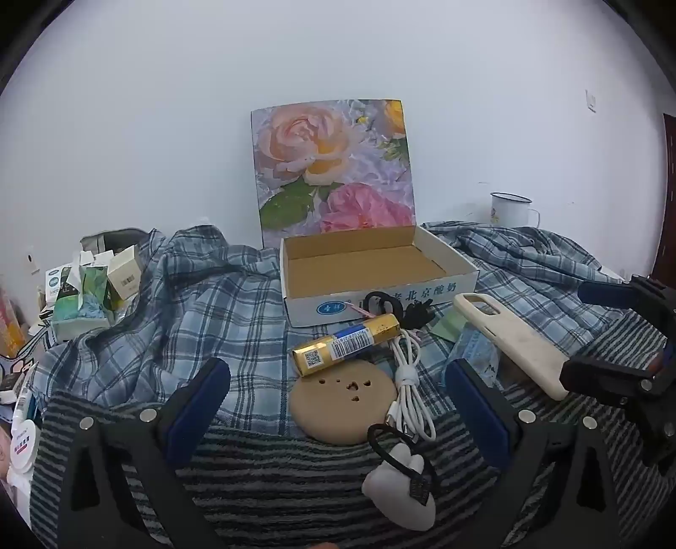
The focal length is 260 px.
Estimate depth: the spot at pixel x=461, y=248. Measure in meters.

0.430 meters

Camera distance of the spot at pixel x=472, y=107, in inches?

18.1 inches

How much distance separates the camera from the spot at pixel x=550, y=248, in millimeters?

395 millimeters

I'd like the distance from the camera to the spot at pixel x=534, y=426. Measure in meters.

0.054 meters

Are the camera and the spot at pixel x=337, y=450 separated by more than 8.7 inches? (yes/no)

no

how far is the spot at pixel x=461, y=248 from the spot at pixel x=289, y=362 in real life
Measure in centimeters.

36.0 centimeters

